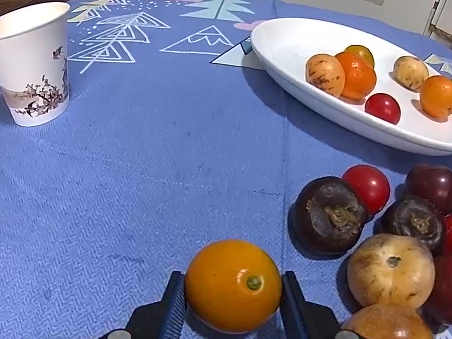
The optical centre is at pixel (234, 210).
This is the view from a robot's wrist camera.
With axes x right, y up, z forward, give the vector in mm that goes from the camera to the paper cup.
-137, 96, 160
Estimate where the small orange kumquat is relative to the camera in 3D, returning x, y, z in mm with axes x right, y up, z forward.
0, -28, 102
